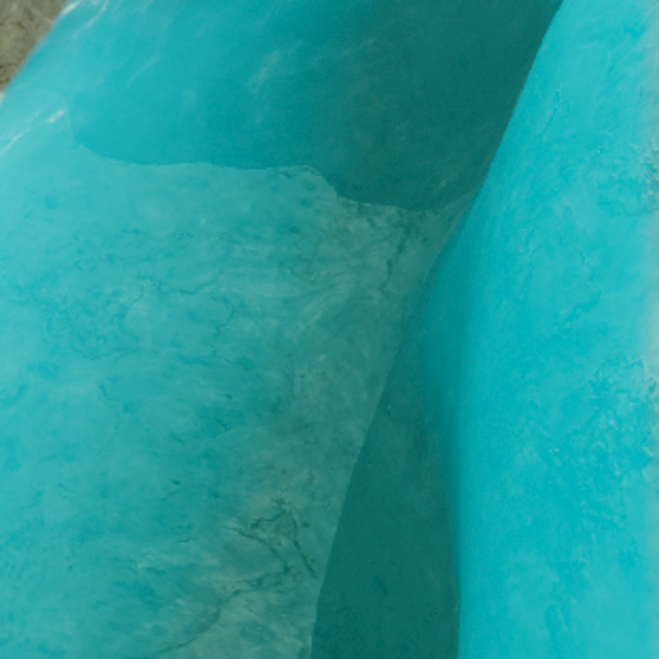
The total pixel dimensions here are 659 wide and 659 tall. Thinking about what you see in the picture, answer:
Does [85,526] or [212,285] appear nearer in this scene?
[85,526]

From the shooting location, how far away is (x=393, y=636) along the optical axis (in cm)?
1201

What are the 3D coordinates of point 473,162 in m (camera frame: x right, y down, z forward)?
(2.88, -3.27, 12.88)

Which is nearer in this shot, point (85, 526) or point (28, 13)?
point (85, 526)

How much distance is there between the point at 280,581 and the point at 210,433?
2963 millimetres

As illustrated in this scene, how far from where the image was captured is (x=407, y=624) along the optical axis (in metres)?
11.7

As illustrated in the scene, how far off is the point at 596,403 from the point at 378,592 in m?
8.21

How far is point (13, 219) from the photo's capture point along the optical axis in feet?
43.8

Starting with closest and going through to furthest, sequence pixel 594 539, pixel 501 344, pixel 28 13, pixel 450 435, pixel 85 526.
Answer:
pixel 594 539 → pixel 501 344 → pixel 450 435 → pixel 85 526 → pixel 28 13

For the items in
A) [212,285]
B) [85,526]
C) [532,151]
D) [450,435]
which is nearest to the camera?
[532,151]

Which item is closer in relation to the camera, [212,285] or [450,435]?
[450,435]

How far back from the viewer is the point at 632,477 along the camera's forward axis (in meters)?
4.57

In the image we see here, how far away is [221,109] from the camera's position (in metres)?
14.5

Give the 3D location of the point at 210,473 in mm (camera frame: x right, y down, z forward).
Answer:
(-1925, 2482, 12253)

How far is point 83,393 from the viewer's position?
12060mm

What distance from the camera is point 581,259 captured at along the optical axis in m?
5.59

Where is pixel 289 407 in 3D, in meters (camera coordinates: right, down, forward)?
(-0.62, 1.42, 12.62)

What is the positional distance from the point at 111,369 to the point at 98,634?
4.21m

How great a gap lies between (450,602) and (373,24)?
1249cm

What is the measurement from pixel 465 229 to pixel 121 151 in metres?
7.57

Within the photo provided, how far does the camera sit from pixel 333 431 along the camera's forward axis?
12367 mm

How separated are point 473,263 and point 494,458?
11.2ft

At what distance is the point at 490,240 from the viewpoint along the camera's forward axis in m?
7.71
